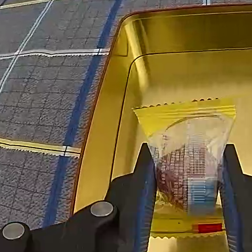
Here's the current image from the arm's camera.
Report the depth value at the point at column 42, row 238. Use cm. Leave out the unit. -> 8.0
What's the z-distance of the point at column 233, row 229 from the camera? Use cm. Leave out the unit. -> 7.9
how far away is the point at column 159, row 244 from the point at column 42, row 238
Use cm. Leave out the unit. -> 11.0
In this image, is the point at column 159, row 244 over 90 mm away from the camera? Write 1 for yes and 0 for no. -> 1
